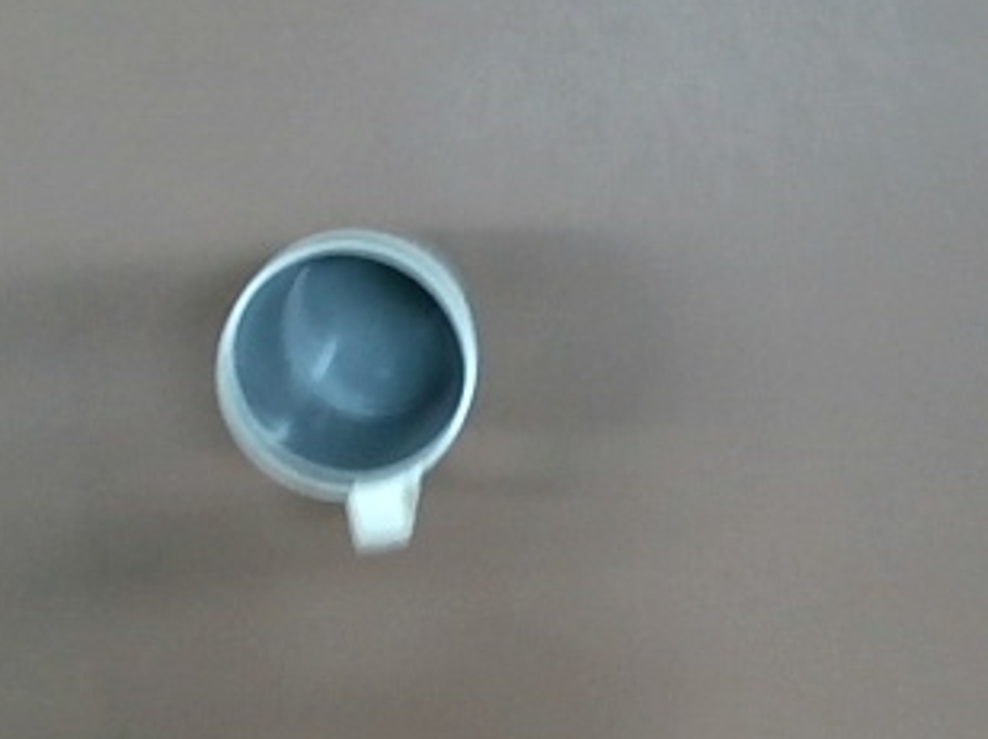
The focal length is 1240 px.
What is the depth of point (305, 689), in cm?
51.9
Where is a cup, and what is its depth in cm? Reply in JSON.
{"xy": [350, 369], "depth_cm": 48.9}
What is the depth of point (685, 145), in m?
0.480
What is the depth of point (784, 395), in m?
0.499
